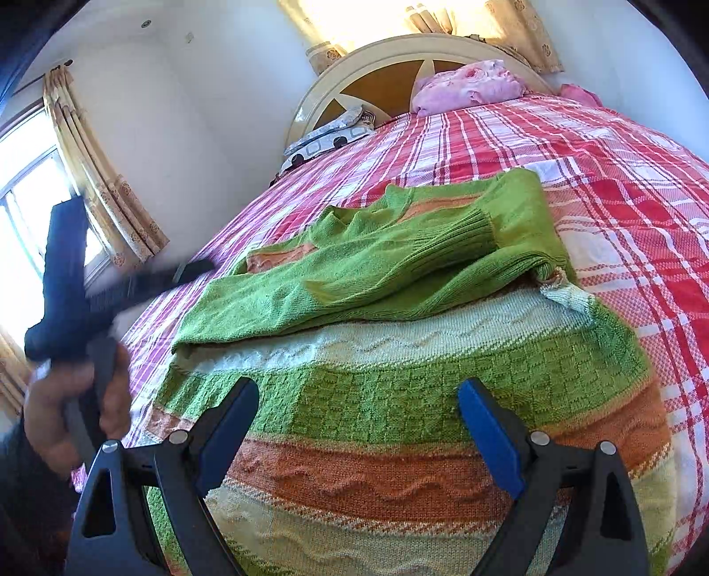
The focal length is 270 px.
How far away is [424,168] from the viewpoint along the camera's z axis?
36.8 cm

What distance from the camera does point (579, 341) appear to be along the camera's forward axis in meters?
0.089

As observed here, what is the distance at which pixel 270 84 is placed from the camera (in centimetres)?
137.1

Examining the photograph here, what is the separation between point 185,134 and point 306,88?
1.023 metres

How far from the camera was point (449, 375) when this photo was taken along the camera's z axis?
0.369 ft

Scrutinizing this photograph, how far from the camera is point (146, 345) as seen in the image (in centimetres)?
41.4

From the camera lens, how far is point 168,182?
1.395 meters

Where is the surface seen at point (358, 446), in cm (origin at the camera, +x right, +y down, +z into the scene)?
(0.0, 5.9, 10.2)

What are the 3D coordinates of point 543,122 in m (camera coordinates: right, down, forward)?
(0.396, -0.386, 0.376)

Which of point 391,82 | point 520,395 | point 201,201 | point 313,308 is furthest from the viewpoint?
point 201,201

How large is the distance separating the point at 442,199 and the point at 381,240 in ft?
0.305

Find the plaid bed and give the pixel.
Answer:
(621,186)

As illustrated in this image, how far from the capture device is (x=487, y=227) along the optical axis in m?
0.134

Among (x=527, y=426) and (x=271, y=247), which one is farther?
(x=271, y=247)

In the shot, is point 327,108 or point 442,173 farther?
point 327,108

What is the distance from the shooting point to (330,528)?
3.02 inches

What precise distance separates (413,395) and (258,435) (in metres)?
0.086

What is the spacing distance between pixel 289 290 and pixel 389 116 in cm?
162.2
